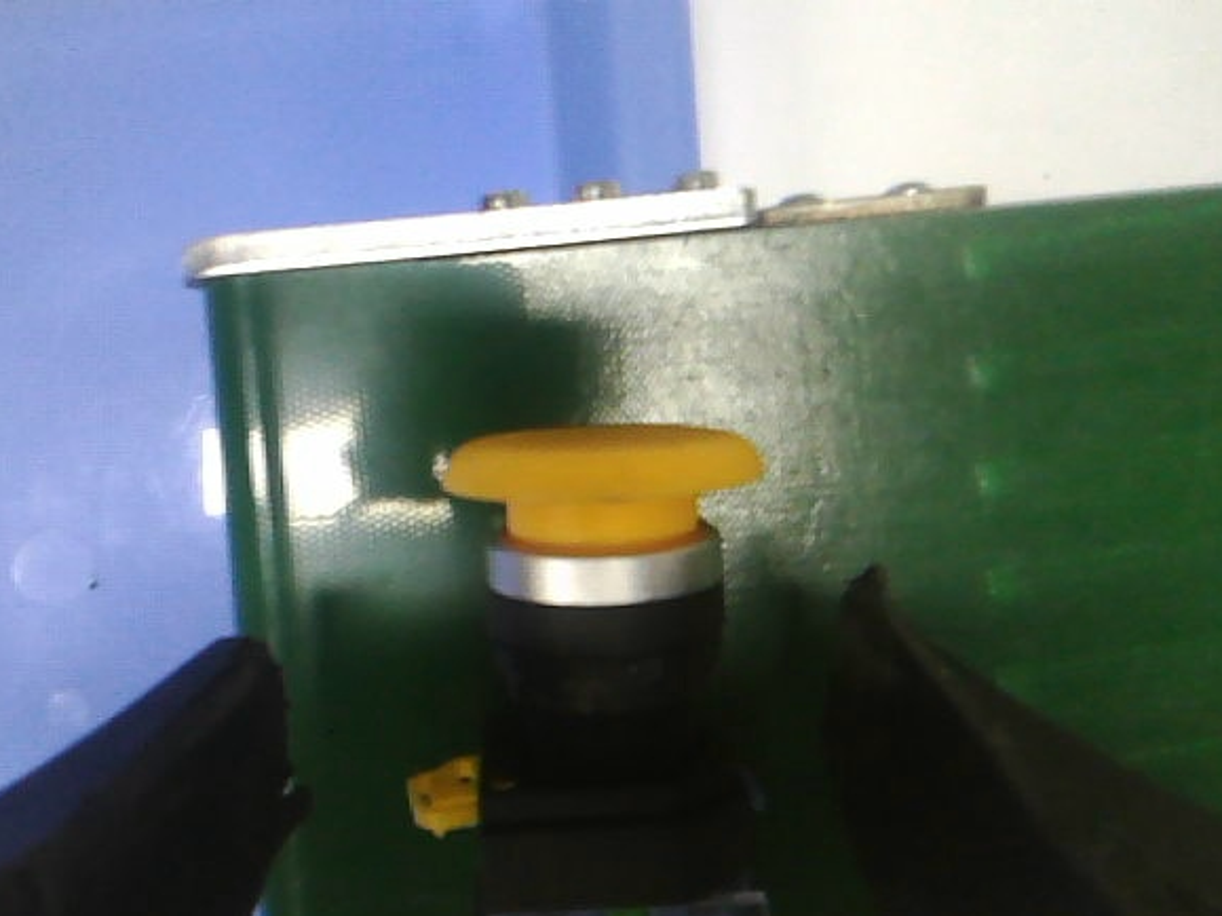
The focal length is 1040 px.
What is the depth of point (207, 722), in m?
0.086
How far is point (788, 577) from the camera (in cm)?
13.4
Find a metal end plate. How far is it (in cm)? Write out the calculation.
Position in the image: (471, 231)
Edge pixels: (185, 261), (754, 203)
Span in the image = √((754 - 185)² + (261 - 203)²) = 572 px
Real span ≈ 7.3 cm
Depth = focal length · real span / span in the image = 1040 · 7.3 / 572 = 13.3 cm
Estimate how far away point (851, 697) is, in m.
0.111
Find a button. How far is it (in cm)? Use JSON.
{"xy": [606, 636], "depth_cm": 10.8}
